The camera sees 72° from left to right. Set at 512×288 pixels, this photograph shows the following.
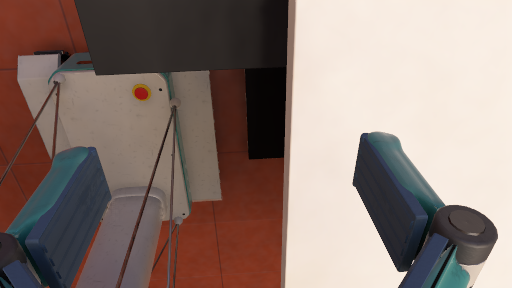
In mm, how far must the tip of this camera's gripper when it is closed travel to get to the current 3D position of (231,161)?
1173

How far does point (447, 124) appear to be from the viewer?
1.061ft

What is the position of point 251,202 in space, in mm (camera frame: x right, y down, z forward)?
(-18, 237, 1424)

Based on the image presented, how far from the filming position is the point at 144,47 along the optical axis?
565 millimetres

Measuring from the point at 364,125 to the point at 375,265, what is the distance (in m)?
0.206

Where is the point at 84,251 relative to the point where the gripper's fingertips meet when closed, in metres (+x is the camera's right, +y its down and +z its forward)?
(-0.046, 0.027, -0.022)

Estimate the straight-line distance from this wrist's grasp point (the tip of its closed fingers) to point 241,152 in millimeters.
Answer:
1151

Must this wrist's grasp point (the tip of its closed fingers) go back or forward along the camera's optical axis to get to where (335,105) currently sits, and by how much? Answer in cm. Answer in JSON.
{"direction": "forward", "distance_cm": 16.9}

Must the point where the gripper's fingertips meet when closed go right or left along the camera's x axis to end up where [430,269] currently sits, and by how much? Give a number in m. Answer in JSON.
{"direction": "right", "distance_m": 0.049}

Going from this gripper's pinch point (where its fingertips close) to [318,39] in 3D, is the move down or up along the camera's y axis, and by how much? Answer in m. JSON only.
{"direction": "up", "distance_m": 0.089}

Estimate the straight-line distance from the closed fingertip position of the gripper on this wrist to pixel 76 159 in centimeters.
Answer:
5.4

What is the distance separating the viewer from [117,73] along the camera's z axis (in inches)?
23.04

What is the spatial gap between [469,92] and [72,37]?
1049 mm

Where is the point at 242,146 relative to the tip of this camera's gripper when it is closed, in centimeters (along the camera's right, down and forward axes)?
(-4.0, 0.1, 113.5)

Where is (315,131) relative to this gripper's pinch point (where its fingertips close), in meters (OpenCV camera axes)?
(0.063, -0.019, 0.182)

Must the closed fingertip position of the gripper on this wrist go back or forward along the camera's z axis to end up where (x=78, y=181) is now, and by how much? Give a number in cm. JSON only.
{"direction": "back", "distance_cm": 2.3}

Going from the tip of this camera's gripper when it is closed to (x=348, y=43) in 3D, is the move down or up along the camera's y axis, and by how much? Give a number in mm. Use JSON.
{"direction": "up", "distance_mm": 86}

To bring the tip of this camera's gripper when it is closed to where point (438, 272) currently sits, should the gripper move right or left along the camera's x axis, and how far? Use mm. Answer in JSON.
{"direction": "right", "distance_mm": 51}

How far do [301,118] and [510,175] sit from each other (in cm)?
23.6

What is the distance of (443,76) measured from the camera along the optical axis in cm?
29.6
